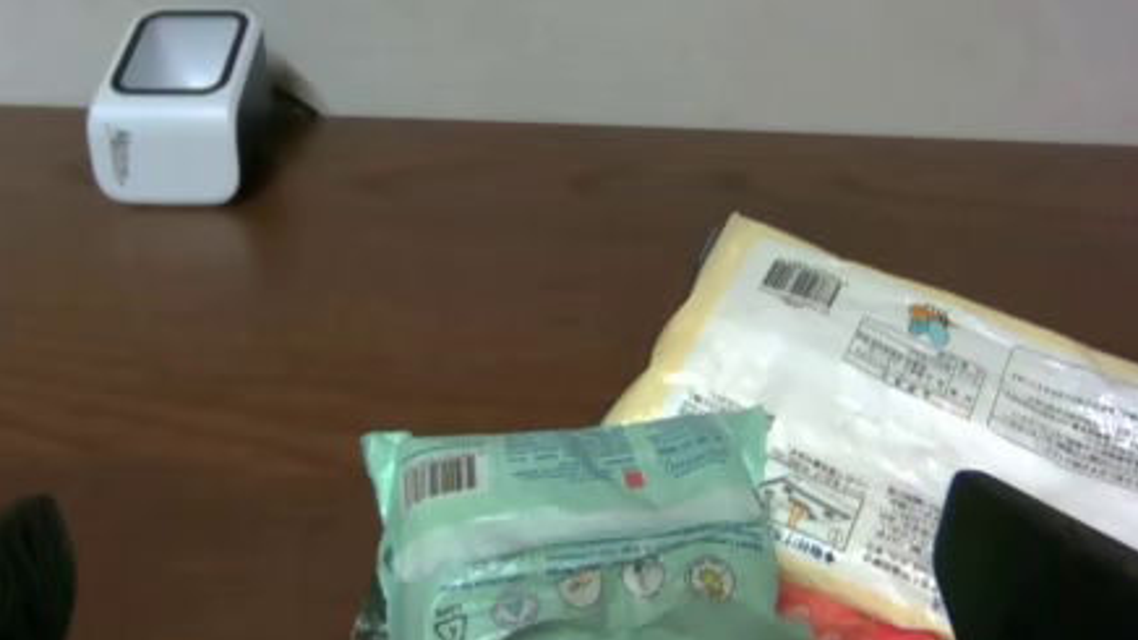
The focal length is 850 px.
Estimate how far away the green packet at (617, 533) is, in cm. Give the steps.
Physical size: about 11.0 cm
Edges: (376, 583), (762, 504)
Size in the image = sqrt((762 - 376)^2 + (583 - 504)^2) = 394 px
Distance = focal length * physical size / size in the image = 850 * 11.0 / 394 = 23.7 cm
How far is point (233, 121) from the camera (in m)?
0.479
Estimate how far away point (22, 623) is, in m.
0.083
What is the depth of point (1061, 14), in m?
0.561
